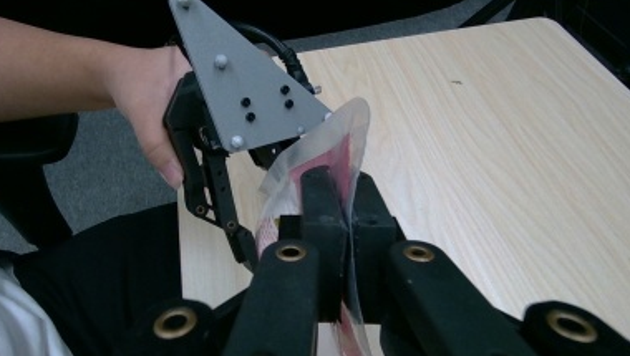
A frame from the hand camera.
Which is the far one, pixel (208, 100) or pixel (499, 62)?
Pixel (499, 62)
Which is the far one, pixel (224, 224) or pixel (370, 139)?
Pixel (370, 139)
Which is the far one, pixel (506, 252) or pixel (528, 166)?
Pixel (528, 166)
How far are pixel (370, 139) and pixel (90, 290) from each other? Roughly is fine.
36 centimeters
Would pixel (90, 290) be more than 20 centimeters from the camera in this shot? Write 1 for yes and 0 for no.
1
